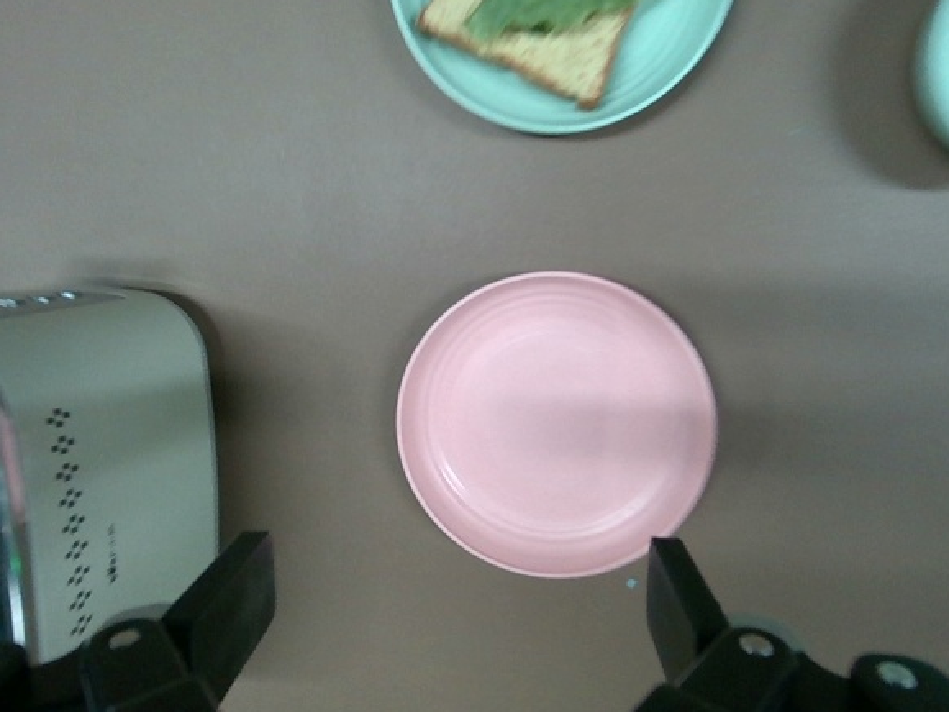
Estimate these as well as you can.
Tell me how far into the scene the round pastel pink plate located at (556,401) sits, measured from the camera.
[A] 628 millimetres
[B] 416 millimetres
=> B
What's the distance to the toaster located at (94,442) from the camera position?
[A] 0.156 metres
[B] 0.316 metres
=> B
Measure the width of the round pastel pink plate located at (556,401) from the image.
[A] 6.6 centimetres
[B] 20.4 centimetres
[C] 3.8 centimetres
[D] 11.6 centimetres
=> B
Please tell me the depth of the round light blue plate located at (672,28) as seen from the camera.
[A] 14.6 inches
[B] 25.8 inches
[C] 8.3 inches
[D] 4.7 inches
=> A
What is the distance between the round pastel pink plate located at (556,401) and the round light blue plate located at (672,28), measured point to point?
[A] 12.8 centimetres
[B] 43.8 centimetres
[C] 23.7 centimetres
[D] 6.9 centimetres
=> C
